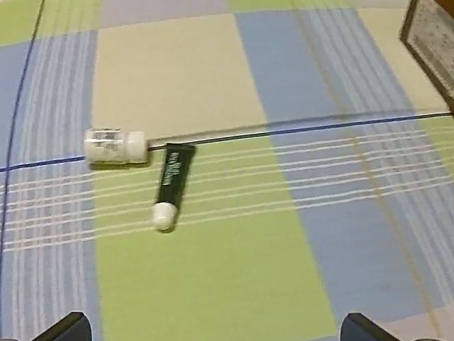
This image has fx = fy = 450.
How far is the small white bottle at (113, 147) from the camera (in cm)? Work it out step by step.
True size ~ 4.8 cm
Edges: (84, 148), (147, 146)
Size in pixels = sqrt((147 - 84)**2 + (148 - 146)**2) = 63 px
Depth = focal length * true size / size in pixels = 450 * 4.8 / 63 = 34.3 cm
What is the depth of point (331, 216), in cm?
32.4
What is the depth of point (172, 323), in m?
0.277
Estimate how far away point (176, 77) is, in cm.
39.8
